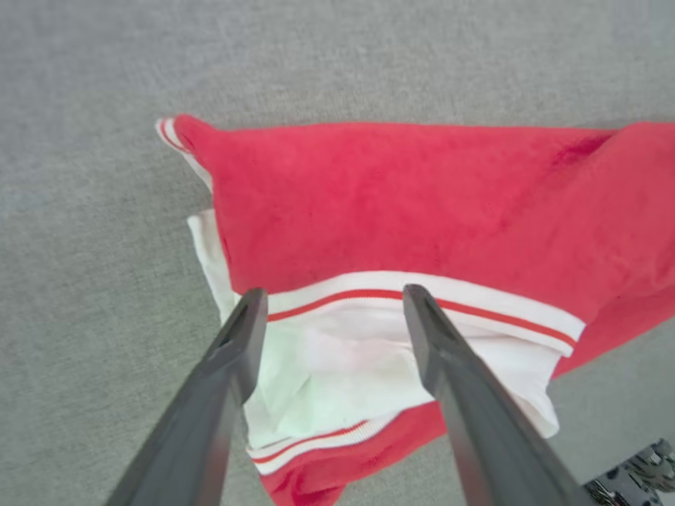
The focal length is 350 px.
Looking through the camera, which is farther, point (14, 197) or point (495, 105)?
point (495, 105)

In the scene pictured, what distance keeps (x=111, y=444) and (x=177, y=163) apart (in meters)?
0.126

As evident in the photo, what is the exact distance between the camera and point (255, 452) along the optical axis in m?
0.145

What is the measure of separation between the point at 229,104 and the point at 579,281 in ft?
0.639

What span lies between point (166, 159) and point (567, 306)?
0.676 ft

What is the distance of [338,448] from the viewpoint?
0.153 metres

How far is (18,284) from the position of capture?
0.140 m

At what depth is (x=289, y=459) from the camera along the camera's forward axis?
0.484 ft

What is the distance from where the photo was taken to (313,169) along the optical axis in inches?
5.65

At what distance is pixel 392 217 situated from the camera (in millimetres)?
156

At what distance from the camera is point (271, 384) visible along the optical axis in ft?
0.469

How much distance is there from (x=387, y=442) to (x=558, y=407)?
11.9 centimetres

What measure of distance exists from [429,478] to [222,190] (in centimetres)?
18.7

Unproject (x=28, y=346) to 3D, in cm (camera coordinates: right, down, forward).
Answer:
(-12.9, 3.9, 14.1)

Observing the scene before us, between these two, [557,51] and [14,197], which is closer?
[14,197]

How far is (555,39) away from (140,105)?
0.720ft

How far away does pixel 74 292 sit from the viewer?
5.67 inches

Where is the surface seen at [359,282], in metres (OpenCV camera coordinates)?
(0.010, 0.012, 0.150)

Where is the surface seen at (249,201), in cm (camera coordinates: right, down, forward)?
(-3.6, -2.1, 13.9)

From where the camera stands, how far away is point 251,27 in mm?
155
